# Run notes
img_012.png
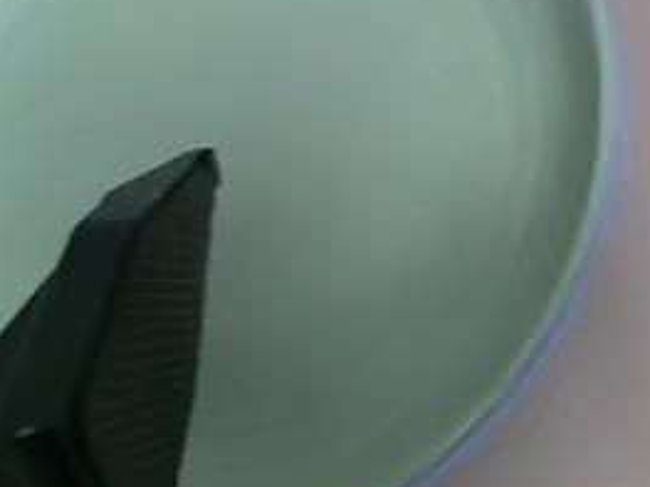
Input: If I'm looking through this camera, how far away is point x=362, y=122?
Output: About 24.6 centimeters.
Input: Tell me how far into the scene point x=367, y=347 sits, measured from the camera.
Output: 23.0 centimeters or so.
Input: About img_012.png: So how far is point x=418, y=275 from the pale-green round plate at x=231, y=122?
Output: That's roughly 6.5 centimeters.
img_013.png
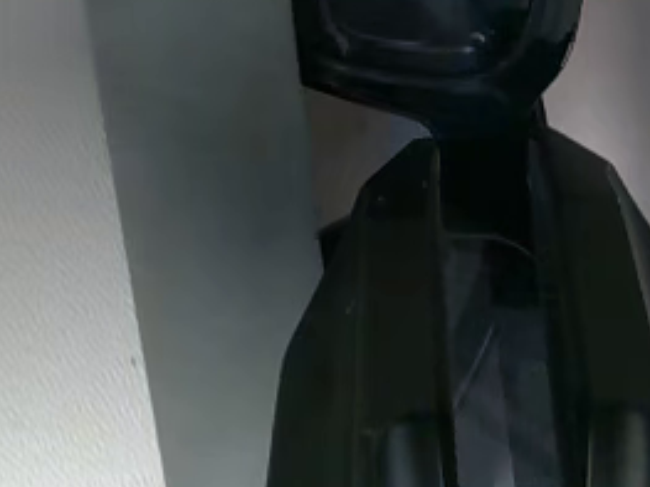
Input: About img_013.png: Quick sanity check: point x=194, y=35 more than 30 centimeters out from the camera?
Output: no
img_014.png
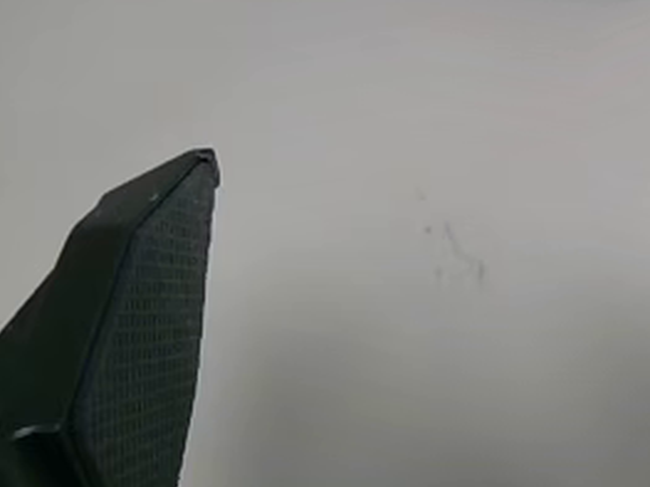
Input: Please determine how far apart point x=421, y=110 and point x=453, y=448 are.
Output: That's roughly 11.0 centimeters.
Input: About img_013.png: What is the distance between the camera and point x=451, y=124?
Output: 12.7 centimeters or so.
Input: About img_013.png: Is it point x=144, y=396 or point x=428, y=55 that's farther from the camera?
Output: Point x=144, y=396 is further.
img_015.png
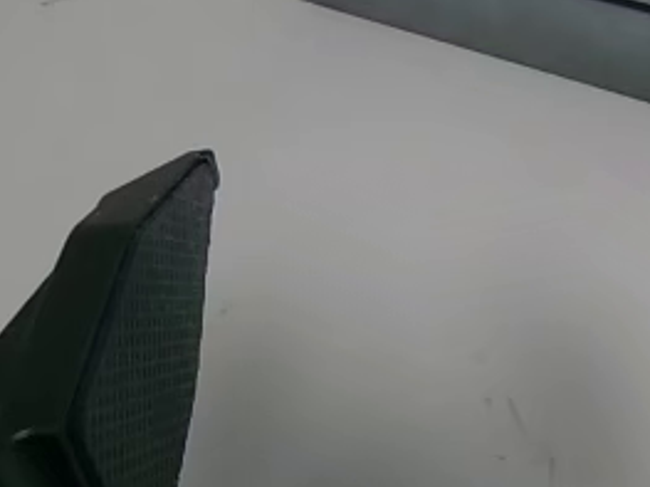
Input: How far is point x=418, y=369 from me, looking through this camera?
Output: It's about 22.2 centimeters away.
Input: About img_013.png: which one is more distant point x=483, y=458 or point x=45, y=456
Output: My answer is point x=45, y=456.
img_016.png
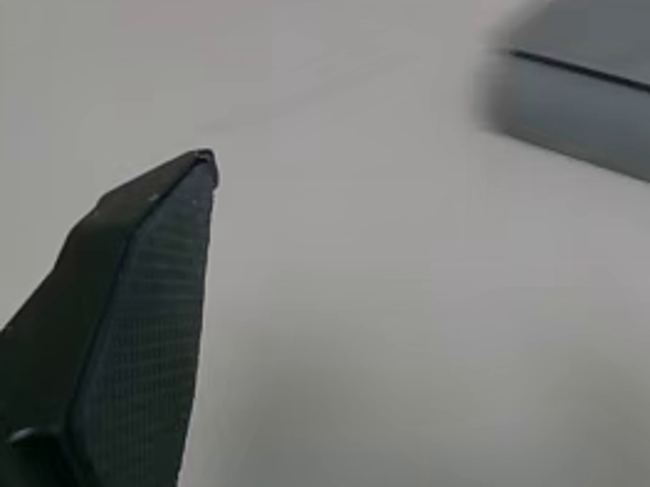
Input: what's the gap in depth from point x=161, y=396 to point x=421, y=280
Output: 14.3 centimeters.
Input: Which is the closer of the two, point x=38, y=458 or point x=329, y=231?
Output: Point x=38, y=458 is in front.
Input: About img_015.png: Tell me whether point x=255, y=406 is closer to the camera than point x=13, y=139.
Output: yes
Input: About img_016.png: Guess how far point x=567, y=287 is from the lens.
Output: 24.2 centimeters from the camera.
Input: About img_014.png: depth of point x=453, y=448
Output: Point x=453, y=448 sits about 22.7 centimeters away.
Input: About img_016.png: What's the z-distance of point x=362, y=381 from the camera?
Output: Estimated at 23.1 centimeters.
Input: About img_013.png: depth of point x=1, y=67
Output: That's 13.8 centimeters.
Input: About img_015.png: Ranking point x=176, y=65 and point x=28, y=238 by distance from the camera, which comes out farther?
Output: I'd go with point x=176, y=65.
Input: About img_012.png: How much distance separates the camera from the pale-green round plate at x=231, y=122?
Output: 25.6 centimeters.
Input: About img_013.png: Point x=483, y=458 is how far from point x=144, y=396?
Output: Roughly 5.5 centimeters in a straight line.
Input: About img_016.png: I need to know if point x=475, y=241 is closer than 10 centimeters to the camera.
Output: no
